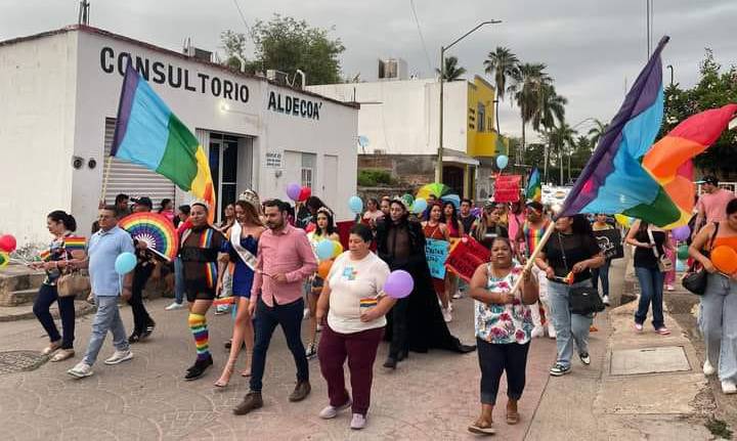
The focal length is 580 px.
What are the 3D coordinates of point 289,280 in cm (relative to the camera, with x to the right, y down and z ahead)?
(-65, 49, 477)

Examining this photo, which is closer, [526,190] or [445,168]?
[526,190]

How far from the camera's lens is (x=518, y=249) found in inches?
283

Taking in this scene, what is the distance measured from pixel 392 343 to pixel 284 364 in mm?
1131

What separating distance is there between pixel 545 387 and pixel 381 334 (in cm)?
189

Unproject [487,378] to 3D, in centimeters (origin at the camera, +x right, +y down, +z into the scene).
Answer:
(88, 116, 430)

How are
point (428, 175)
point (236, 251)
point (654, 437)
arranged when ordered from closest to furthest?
point (654, 437)
point (236, 251)
point (428, 175)

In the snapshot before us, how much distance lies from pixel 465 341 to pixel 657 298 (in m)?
2.34

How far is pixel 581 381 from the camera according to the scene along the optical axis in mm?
5551

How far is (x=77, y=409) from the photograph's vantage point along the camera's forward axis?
4676 millimetres

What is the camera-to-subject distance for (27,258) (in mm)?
9945

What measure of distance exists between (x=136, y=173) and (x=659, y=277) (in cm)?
914

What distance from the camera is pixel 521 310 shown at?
4.32 meters

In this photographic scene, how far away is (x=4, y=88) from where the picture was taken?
10.6 metres

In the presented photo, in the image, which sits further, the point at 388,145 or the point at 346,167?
the point at 388,145

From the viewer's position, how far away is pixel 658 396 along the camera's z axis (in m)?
4.96

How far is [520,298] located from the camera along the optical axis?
167 inches

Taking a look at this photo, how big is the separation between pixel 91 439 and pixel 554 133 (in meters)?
75.8

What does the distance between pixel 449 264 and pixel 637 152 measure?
6.42ft

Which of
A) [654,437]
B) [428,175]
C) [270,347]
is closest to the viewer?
[654,437]

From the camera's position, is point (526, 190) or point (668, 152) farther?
point (526, 190)

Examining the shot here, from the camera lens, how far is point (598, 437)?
4211mm

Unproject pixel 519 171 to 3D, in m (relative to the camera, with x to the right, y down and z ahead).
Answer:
(13.45, -4.38, 51.97)
